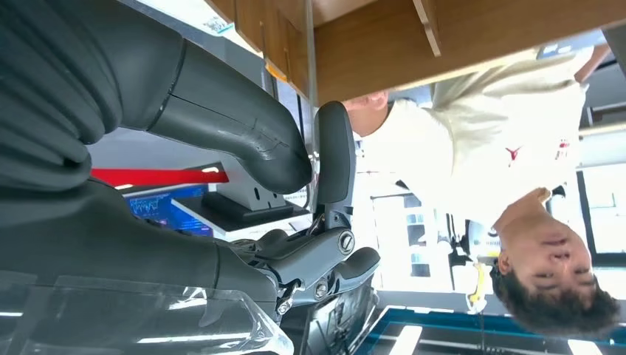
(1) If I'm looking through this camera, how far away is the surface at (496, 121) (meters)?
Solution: 0.712 m
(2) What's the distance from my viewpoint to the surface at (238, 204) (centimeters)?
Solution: 118.3 cm
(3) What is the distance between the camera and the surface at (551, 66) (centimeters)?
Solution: 68.1 cm
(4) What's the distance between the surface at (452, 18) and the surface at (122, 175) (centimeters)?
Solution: 89.5 cm
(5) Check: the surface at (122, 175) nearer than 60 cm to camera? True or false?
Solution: False
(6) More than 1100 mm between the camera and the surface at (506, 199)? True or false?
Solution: False
